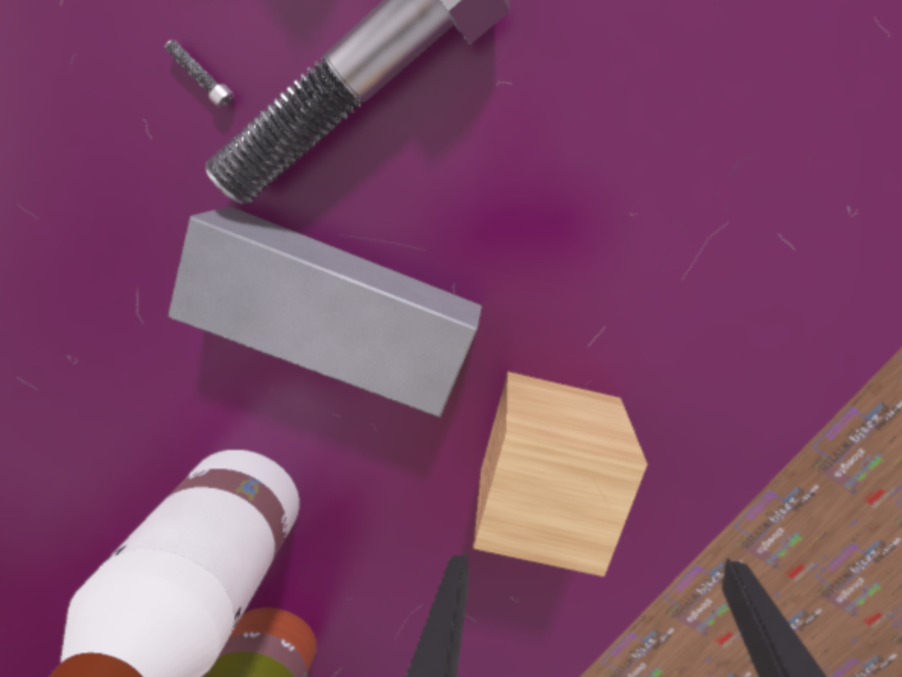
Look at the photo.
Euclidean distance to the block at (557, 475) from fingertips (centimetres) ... 9.8
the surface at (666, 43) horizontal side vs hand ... right
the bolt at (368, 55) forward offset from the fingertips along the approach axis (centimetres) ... 11.6
